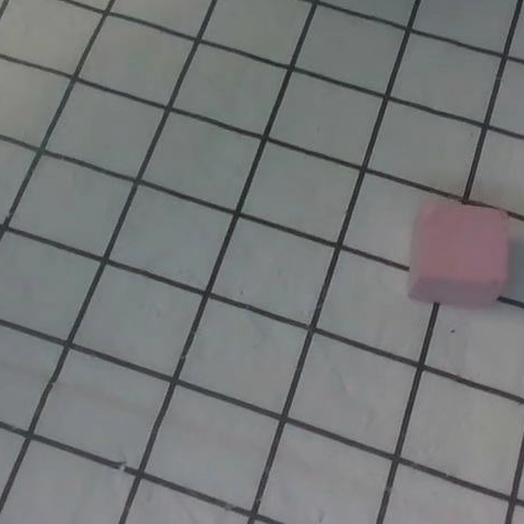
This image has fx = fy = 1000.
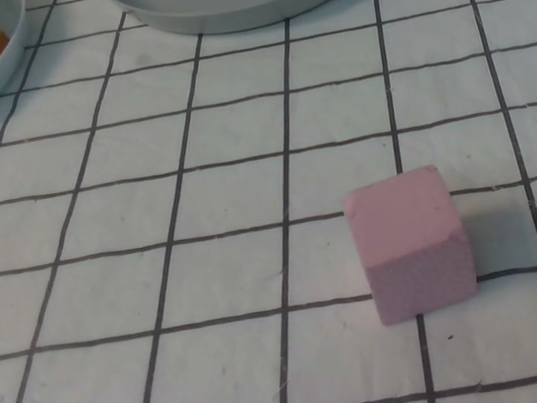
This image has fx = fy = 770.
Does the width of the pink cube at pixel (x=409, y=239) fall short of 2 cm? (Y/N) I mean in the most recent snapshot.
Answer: N
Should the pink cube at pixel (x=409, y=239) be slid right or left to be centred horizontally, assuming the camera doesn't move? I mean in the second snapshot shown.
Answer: left
